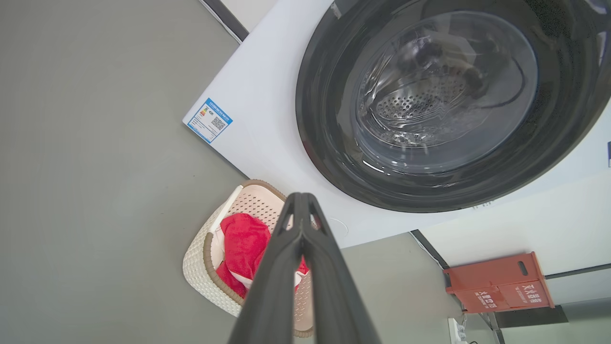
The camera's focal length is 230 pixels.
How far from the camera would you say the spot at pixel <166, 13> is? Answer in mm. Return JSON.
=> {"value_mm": 658}
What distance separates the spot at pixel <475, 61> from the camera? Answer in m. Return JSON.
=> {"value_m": 0.394}
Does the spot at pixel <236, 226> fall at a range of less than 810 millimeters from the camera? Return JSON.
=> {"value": true}
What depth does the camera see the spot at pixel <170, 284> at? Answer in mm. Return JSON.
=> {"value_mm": 423}
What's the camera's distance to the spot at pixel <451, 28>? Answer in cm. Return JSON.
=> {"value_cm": 35.5}
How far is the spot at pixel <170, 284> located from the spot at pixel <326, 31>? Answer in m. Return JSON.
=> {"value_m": 0.508}
